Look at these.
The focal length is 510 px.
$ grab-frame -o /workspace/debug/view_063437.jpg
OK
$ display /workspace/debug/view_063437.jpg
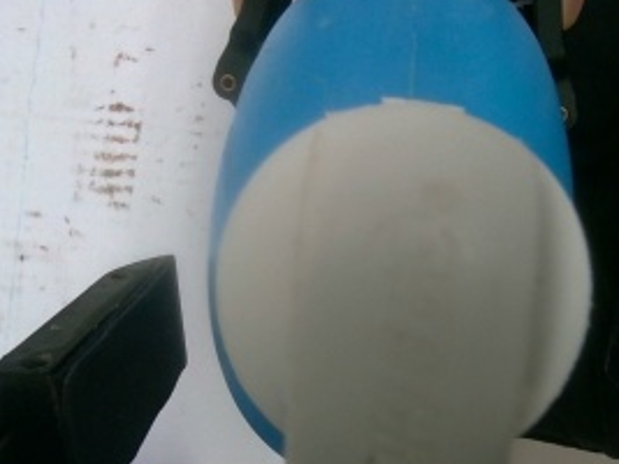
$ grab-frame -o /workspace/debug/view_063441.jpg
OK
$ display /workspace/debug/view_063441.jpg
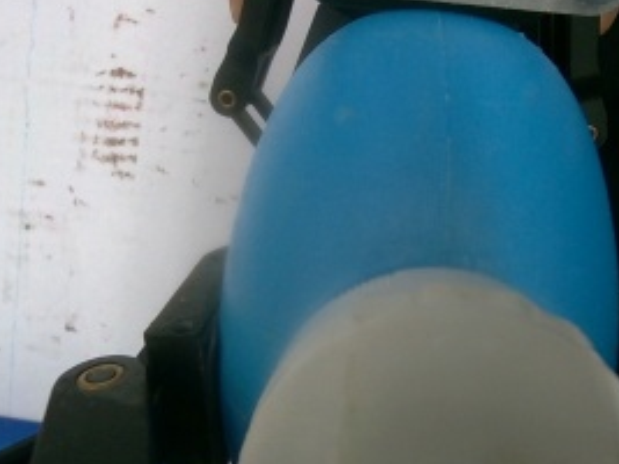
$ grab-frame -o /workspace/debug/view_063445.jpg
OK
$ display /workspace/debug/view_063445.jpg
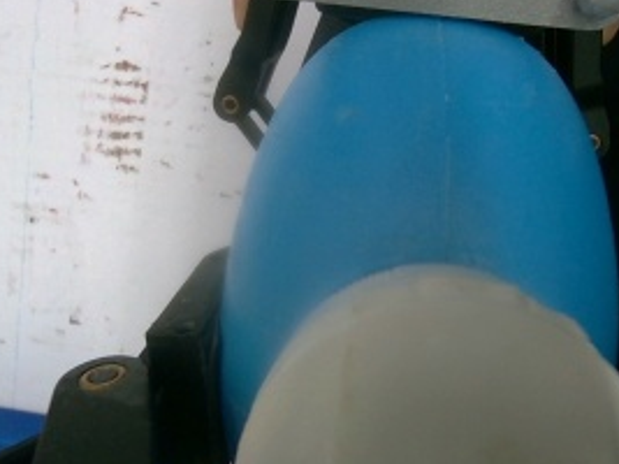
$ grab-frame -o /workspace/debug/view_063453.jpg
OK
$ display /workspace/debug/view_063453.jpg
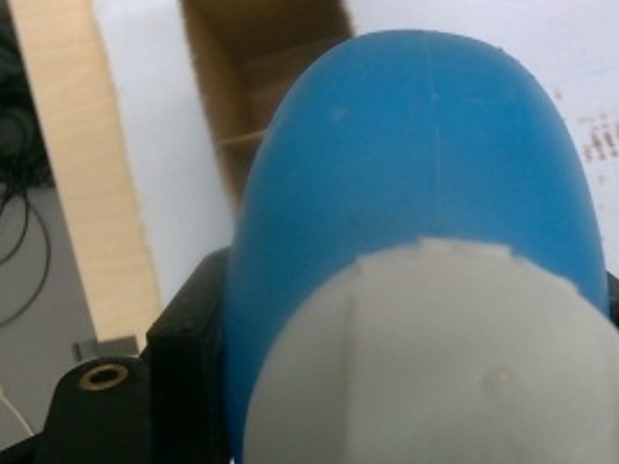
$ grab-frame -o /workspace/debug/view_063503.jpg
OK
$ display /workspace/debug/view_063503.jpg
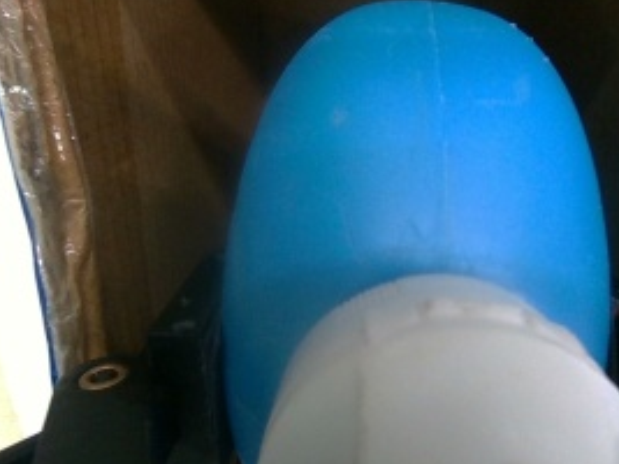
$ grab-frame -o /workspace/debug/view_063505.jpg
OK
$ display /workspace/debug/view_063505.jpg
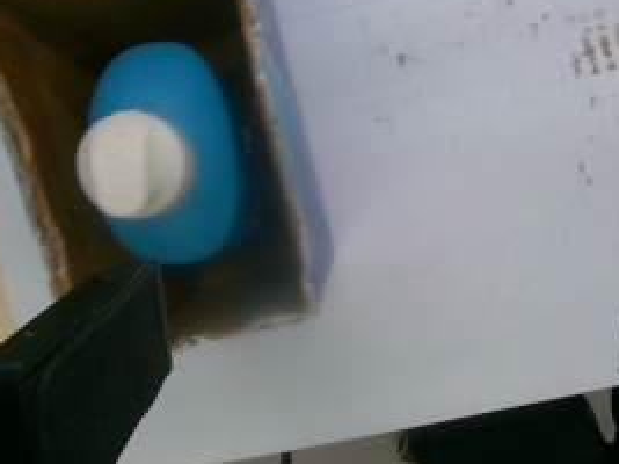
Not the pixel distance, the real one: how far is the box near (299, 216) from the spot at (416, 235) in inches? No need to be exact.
7
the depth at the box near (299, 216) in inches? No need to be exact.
7
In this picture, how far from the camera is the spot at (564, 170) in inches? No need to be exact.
13
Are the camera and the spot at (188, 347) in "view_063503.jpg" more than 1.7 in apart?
yep
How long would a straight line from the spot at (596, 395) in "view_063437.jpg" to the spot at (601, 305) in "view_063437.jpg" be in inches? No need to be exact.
3
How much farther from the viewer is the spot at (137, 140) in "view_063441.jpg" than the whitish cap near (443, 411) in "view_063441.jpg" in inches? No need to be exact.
12
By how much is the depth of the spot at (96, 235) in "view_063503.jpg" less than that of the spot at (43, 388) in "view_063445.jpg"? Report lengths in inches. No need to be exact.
12
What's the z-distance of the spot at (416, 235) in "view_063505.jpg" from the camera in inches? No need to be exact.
14
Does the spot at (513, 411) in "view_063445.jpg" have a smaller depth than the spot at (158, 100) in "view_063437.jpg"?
yep
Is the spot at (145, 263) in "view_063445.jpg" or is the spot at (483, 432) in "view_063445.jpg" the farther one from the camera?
spot at (145, 263) in "view_063445.jpg"
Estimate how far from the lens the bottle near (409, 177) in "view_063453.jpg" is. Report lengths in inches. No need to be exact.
3
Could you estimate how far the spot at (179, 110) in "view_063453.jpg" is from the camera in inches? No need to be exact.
19
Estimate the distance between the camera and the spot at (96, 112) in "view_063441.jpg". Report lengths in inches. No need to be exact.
14
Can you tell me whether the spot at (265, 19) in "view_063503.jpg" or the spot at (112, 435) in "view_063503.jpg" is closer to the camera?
spot at (112, 435) in "view_063503.jpg"
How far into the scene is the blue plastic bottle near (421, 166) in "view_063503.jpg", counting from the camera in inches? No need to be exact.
3
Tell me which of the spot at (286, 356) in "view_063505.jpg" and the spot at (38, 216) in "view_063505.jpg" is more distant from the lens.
spot at (286, 356) in "view_063505.jpg"
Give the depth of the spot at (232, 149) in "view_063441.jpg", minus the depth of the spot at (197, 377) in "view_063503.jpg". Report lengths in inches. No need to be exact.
11
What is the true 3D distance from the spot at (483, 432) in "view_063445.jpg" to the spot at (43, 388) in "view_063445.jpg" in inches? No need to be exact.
16
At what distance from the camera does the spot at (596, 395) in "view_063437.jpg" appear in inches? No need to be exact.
16
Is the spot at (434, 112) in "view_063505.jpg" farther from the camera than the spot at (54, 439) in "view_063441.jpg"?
yep
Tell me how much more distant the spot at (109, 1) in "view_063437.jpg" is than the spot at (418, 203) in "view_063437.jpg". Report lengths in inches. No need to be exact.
11
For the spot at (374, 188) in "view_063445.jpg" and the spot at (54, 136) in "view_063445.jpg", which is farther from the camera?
spot at (54, 136) in "view_063445.jpg"
